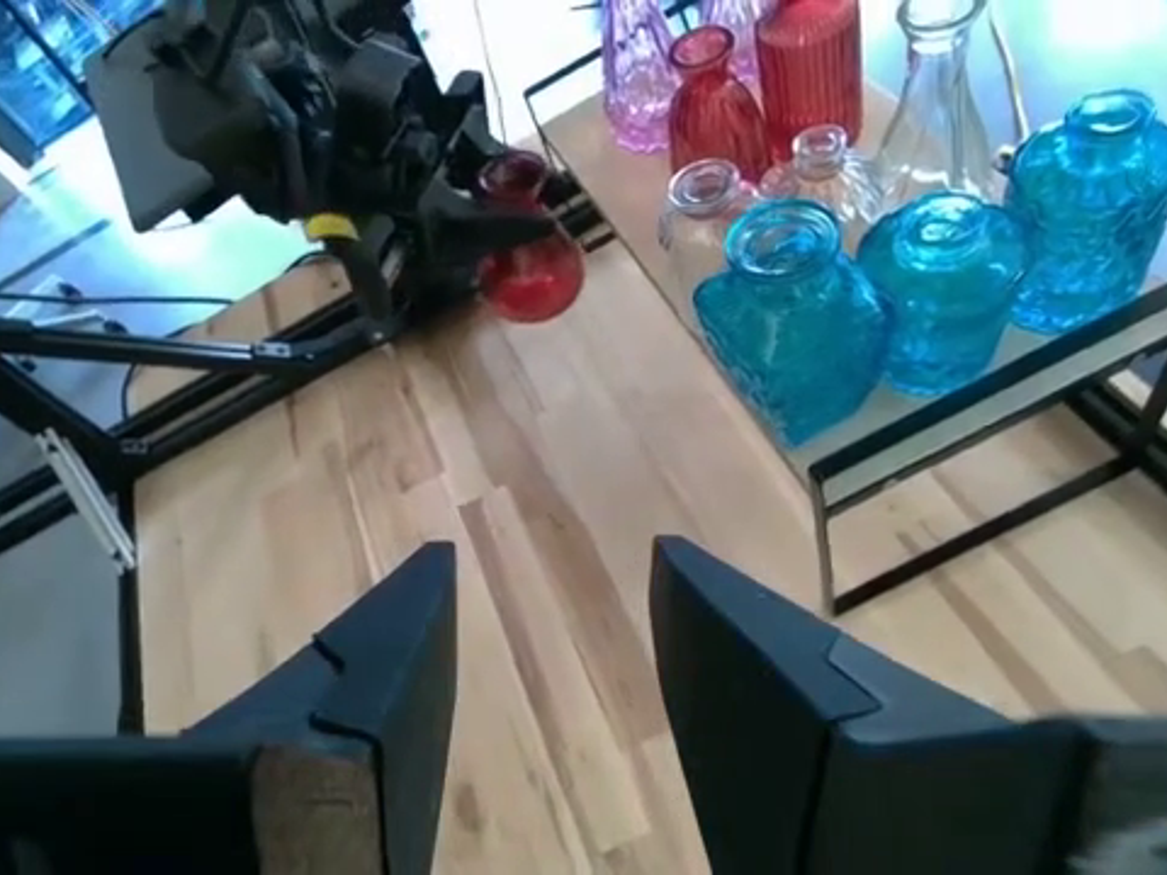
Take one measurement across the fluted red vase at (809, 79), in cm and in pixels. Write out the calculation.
Real size ≈ 6.0 cm
Edges: (763, 81), (862, 77)
Size in the image = √((862 − 763)² + (81 − 77)²) = 99 px
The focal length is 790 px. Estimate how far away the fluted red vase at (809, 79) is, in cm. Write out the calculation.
Distance = focal length × real size ÷ size in the image = 790 × 6.0 ÷ 99 = 47.9 cm
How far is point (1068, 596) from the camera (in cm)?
45.9
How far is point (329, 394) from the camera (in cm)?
78.7
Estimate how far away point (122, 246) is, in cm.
277.0
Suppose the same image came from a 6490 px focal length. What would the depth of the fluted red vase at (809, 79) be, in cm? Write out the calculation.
Distance = focal length × real size ÷ size in the image = 6490 × 6.0 ÷ 99 = 393.3 cm
